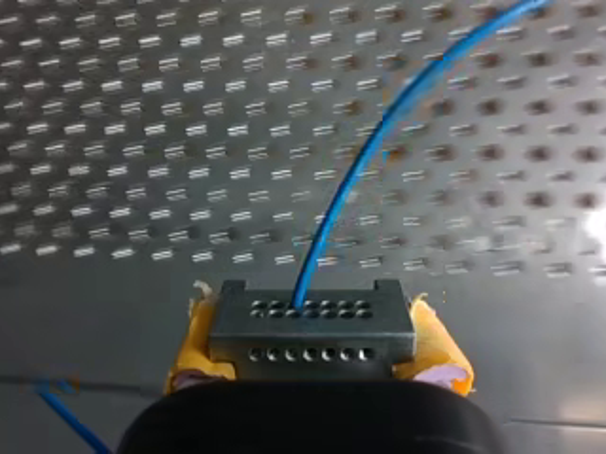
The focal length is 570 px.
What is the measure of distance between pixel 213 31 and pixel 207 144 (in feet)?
0.167

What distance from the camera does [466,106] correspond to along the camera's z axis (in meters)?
0.249

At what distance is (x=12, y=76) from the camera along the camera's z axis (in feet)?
0.912

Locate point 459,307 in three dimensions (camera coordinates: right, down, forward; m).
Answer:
(0.070, 0.036, 0.256)

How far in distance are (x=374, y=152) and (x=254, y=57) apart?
6.9 centimetres

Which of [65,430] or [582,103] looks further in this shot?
[65,430]

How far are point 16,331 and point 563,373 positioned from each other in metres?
0.263

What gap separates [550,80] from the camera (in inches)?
9.58

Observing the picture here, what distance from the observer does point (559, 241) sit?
247 mm

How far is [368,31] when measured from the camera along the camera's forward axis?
0.253 meters

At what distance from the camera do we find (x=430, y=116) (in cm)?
25.1

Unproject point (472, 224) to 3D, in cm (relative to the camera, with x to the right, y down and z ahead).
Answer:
(7.5, -0.1, 25.2)

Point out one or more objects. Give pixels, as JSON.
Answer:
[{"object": "grey connector", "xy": [311, 331]}, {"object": "blue cable", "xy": [360, 161]}]

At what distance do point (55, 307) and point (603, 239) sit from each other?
0.844 feet

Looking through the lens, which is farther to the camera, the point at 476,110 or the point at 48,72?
the point at 48,72

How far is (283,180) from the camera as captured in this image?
263mm

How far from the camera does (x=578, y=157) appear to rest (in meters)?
0.244
